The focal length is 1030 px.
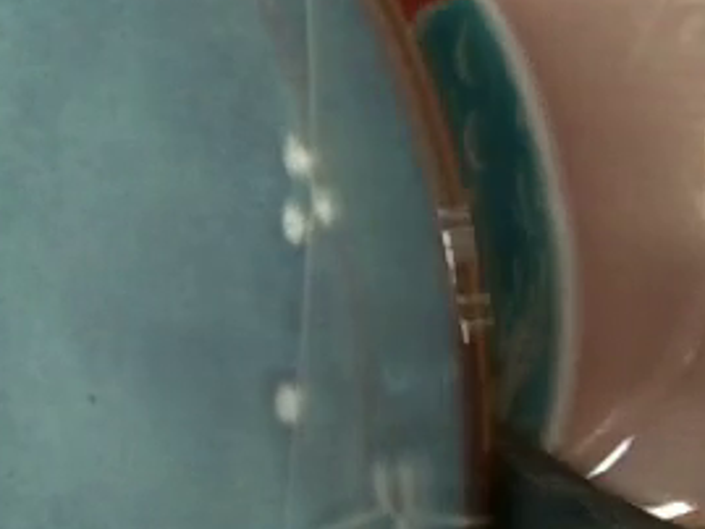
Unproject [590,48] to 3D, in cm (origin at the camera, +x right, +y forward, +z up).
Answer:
(4.4, 20.2, 4.0)

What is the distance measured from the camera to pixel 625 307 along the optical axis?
0.204m

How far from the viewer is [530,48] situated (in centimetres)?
20.6

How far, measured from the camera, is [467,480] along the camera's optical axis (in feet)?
0.397

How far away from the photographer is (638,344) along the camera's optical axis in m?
0.204

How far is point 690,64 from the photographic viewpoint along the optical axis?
19.5 cm

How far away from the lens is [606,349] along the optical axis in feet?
0.678

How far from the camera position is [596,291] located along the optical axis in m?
0.206

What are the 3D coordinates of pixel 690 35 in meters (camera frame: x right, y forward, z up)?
(0.060, 0.195, 0.041)

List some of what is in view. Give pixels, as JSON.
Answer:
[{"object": "blue-grey plate", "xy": [161, 320]}]

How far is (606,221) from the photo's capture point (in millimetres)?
204
